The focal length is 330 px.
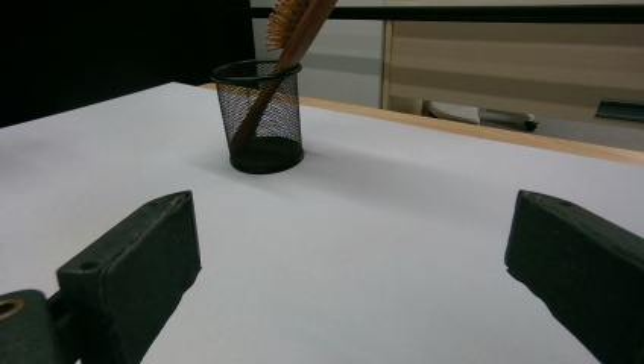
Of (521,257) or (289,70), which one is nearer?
(521,257)

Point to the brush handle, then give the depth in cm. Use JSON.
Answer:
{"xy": [274, 84], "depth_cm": 30.0}

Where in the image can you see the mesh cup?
(258, 117)

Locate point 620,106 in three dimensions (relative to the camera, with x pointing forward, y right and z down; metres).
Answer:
(1.106, 1.010, -0.252)

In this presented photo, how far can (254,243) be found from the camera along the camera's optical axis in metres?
0.247

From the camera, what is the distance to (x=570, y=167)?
0.323 m

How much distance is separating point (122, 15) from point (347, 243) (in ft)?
4.963

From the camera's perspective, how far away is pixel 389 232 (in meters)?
0.251

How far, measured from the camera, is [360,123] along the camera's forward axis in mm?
449

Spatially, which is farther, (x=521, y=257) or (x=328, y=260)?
(x=328, y=260)

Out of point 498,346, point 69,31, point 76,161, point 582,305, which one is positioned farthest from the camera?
point 69,31

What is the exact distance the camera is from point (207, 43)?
58.54 inches

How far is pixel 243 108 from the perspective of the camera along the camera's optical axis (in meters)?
0.308

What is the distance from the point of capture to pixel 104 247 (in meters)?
0.064

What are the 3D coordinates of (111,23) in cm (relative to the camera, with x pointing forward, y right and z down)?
(128.5, -82.1, -62.2)

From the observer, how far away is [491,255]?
0.738ft

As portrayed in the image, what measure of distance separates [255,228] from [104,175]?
205mm

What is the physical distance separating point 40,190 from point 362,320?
13.54 inches

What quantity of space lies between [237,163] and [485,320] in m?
0.260
